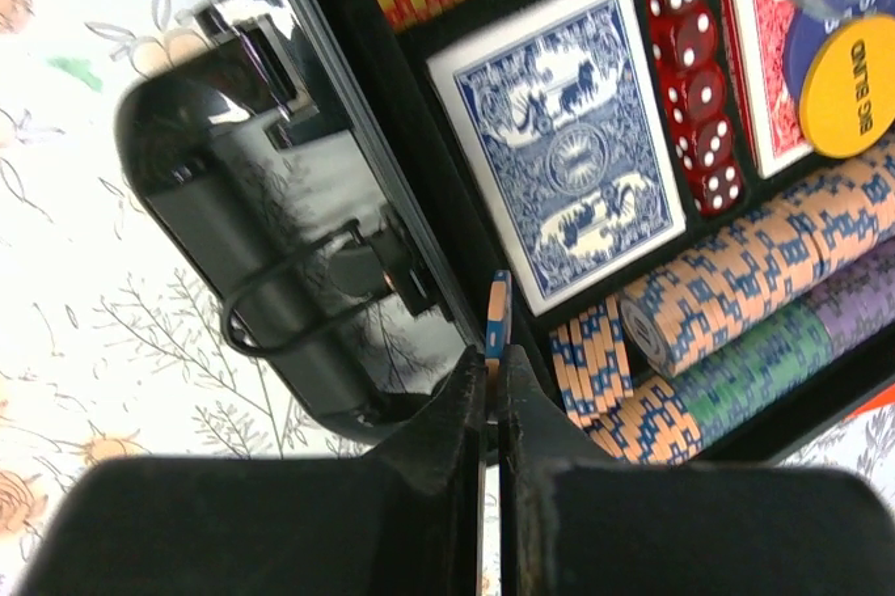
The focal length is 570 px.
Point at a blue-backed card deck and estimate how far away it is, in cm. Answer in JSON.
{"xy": [540, 79], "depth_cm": 16.3}
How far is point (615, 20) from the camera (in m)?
0.164
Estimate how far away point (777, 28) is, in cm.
18.6
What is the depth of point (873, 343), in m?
0.258
